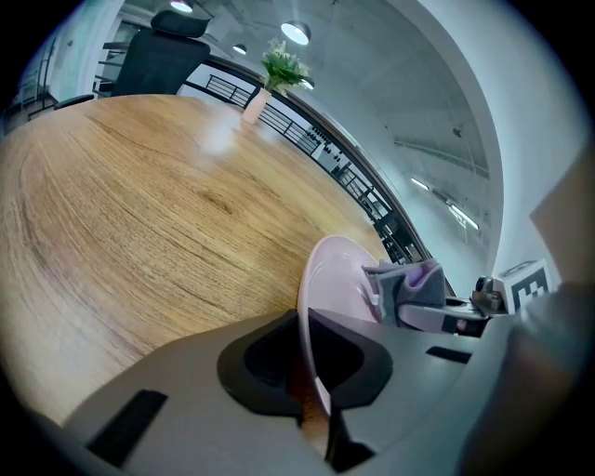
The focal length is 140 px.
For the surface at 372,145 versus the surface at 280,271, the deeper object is the surface at 372,145.
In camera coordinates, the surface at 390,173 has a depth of 4803 millimeters.
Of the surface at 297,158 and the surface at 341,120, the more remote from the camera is the surface at 341,120.
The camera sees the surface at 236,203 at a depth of 148 millimeters.
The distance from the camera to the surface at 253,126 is 405 millimeters.
